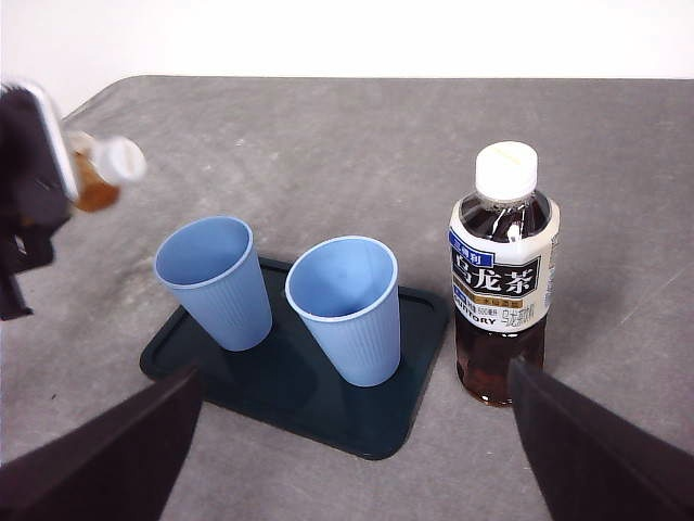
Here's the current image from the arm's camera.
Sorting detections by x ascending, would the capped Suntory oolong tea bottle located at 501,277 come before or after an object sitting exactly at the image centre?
after
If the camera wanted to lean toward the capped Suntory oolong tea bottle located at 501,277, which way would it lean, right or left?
right
